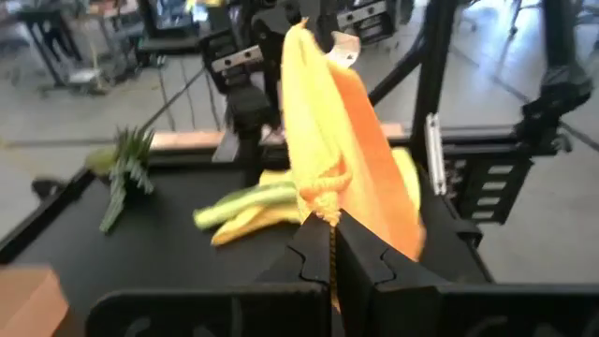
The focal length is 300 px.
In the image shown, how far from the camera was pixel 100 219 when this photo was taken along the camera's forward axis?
55.2 centimetres

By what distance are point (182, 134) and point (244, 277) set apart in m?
0.51

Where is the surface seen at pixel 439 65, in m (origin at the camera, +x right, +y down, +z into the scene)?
(0.238, -0.184, 0.522)

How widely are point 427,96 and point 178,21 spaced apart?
103.4cm

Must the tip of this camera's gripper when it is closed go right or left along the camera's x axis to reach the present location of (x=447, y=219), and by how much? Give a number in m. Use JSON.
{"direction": "right", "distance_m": 0.227}

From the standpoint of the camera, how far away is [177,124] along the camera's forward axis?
113.29 inches

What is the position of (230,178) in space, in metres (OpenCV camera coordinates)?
(-0.148, 0.013, 0.630)

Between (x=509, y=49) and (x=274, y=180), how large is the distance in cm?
478.1

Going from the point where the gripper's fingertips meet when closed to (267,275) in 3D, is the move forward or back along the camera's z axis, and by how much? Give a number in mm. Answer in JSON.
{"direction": "back", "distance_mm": 48}

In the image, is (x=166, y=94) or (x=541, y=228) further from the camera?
(x=166, y=94)

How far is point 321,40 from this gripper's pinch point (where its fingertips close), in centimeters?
21.5

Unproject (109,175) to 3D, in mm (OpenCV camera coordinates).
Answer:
(-361, 6, 565)

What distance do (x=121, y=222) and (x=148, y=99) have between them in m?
3.32

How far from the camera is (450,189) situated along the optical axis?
0.68 metres

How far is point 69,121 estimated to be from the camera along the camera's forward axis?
3016 mm

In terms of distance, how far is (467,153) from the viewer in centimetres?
62.9

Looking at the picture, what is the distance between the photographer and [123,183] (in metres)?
0.57

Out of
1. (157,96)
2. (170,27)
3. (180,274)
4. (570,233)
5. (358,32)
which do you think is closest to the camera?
(358,32)

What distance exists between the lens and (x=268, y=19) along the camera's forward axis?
262 mm

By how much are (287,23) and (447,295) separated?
27.0cm

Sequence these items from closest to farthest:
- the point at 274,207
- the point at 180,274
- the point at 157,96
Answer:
1. the point at 180,274
2. the point at 274,207
3. the point at 157,96

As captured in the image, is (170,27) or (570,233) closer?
(170,27)

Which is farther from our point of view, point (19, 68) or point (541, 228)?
point (19, 68)

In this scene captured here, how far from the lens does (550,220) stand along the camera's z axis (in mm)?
1647

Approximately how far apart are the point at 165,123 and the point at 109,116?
661mm

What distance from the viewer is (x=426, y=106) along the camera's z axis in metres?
0.57

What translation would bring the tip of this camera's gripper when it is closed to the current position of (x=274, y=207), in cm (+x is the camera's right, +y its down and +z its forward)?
(-5.6, 4.0, 40.4)
